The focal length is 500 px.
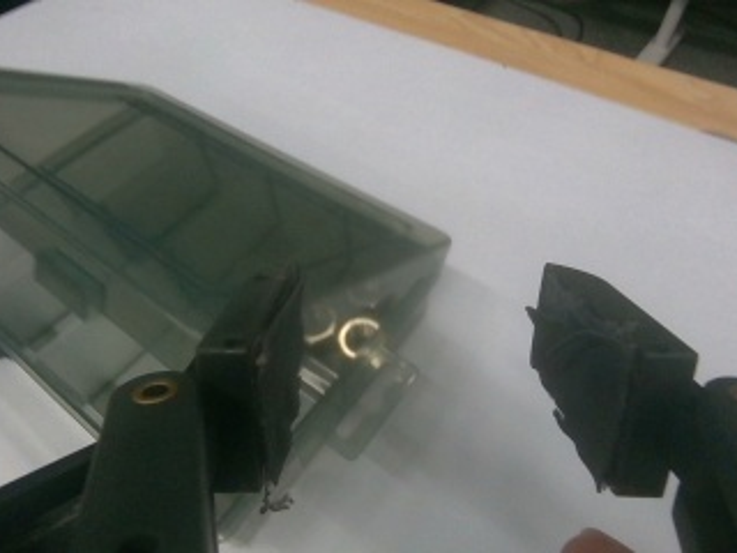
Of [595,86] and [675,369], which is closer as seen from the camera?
[675,369]

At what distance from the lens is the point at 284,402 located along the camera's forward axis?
0.082 metres

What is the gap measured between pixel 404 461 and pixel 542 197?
167 millimetres

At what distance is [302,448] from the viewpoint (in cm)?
17.2

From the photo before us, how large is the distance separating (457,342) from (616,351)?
15.8 centimetres

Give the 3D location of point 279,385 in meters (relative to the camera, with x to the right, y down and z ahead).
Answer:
(-0.014, 0.017, 0.080)

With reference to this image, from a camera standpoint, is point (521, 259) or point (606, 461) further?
point (521, 259)

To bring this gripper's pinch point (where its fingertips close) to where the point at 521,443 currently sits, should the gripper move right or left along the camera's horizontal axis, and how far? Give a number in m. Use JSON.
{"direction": "right", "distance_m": 0.053}

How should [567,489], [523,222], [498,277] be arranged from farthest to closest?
[523,222], [498,277], [567,489]

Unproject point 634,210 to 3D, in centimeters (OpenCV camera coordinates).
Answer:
(14.6, -3.6, 27.3)

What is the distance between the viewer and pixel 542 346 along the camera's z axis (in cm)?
9.1

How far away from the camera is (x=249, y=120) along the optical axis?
333mm

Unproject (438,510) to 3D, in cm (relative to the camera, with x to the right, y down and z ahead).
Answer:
(2.6, 8.8, 18.8)

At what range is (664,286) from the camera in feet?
0.796

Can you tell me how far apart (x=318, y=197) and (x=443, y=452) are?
0.124 meters

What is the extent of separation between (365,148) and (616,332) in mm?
256

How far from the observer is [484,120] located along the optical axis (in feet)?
1.063

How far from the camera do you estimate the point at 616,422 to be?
0.072 meters

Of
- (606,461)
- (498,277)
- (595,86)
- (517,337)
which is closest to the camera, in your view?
(606,461)

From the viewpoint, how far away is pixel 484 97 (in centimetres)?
33.9

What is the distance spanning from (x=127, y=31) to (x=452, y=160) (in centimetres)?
30.4

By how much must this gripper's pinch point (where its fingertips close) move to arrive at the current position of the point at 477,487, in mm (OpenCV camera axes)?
(33, 75, 80)

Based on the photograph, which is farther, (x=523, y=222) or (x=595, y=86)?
(x=595, y=86)

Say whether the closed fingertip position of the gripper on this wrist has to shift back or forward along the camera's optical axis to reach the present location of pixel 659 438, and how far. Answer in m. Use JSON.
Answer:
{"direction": "back", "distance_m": 0.042}

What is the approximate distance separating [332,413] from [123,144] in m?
0.190

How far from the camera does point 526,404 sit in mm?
211

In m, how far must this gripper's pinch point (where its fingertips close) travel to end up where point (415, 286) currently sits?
0.090
